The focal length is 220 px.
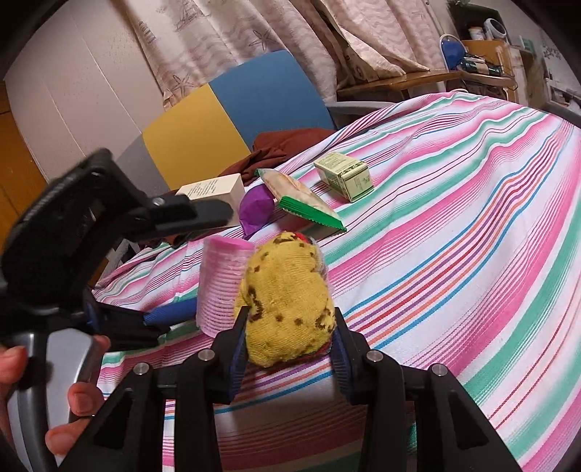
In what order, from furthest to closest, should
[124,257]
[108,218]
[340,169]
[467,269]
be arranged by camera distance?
1. [124,257]
2. [340,169]
3. [467,269]
4. [108,218]

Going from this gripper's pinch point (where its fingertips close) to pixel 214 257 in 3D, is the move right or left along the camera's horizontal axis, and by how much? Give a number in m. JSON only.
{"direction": "left", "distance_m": 0.044}

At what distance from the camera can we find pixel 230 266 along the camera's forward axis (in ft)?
0.402

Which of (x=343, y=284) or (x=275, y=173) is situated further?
(x=275, y=173)

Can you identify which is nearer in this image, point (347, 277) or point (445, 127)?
point (347, 277)

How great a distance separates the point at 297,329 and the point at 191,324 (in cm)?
13.0

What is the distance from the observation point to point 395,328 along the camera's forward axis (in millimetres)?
105

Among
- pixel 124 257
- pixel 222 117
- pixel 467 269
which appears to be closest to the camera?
pixel 467 269

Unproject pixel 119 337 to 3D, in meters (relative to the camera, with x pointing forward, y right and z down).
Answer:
(0.121, -0.125, 0.061)

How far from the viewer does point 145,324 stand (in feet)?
0.460

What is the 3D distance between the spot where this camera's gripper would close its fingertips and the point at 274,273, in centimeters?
3.8

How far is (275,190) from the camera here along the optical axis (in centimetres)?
18.2

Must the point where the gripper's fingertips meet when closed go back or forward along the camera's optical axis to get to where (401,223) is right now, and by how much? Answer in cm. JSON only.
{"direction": "forward", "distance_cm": 2.7}

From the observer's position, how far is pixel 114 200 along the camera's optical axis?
6.9cm

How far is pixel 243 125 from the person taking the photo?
77.5cm

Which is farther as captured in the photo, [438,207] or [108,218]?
[438,207]

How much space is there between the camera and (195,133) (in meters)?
0.762

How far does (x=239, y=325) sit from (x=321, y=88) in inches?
44.84

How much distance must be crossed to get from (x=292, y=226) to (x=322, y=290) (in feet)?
0.419

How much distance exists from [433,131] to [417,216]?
195 millimetres

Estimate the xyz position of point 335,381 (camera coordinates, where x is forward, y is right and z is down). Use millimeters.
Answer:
(99, 24, 65)

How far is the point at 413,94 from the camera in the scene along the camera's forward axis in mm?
639

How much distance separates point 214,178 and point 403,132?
0.942 ft

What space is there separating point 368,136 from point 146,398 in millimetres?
393

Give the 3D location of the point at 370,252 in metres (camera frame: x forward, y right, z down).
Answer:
(0.153, 0.058, -0.001)

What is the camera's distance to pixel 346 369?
0.075 meters

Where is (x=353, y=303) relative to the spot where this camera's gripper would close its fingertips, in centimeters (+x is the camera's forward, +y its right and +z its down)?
(0.1, 3.8, -0.6)
